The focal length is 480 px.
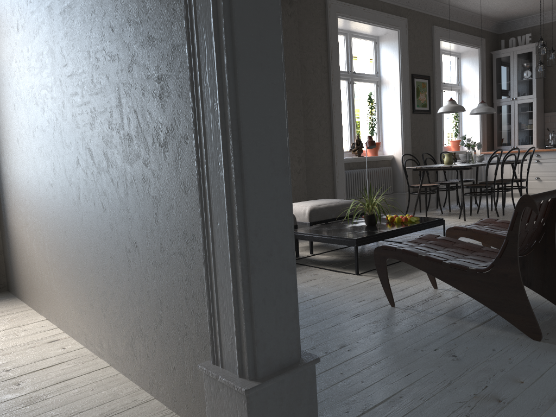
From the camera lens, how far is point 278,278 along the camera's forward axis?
4.77ft

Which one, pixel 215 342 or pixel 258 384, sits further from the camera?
pixel 215 342

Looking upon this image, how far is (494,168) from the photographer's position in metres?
8.99

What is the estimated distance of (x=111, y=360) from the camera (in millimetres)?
2313

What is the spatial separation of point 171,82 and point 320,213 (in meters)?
3.28

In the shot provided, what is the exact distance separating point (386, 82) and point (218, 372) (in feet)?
22.1

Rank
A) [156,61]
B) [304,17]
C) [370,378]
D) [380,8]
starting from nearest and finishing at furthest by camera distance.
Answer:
[156,61], [370,378], [304,17], [380,8]

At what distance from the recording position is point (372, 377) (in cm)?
205

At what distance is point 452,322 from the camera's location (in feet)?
8.72

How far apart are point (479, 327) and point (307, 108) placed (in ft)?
13.4

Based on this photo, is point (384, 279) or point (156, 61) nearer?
point (156, 61)

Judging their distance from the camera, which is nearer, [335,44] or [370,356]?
[370,356]

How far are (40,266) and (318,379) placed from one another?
2048 millimetres

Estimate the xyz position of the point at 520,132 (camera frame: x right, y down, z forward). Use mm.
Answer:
(4153, -1429, 9010)

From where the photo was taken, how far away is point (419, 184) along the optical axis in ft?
22.4

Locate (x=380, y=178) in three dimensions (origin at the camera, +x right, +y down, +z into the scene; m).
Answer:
(1.28, -0.47, 7.50)

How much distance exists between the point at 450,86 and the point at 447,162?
288 centimetres

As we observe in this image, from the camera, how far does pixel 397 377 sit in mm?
2040

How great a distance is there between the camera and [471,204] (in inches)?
265

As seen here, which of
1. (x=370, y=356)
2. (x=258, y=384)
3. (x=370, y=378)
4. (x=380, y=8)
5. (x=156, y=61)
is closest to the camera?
(x=258, y=384)

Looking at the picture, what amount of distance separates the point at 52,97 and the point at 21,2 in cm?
70

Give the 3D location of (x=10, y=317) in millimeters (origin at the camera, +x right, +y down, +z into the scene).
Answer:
(-1926, 726, 3208)

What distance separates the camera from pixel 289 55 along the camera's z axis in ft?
18.3
